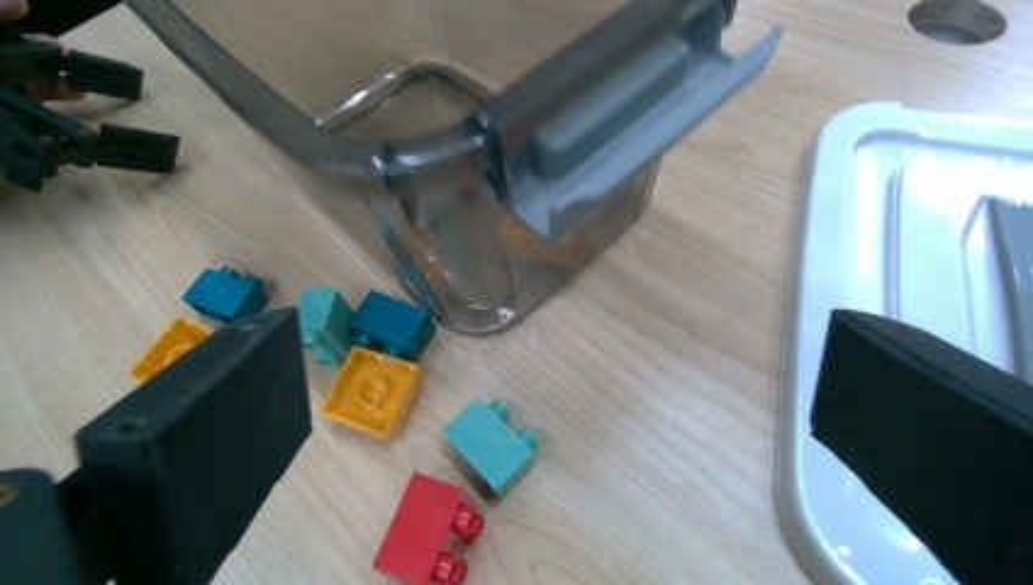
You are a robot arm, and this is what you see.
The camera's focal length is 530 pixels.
The vertical direction in the picture that takes the dark blue brick at (393, 322) to the red brick at (427, 535) is down.
the on-screen vertical direction for getting the red brick at (427, 535) to the yellow brick at (373, 393) is up
Toward the dark blue brick at (393, 322), the light teal brick at (490, 442) needs a camera-frame move of 4.3 cm to the left, 4.2 cm up and 3.3 cm forward.
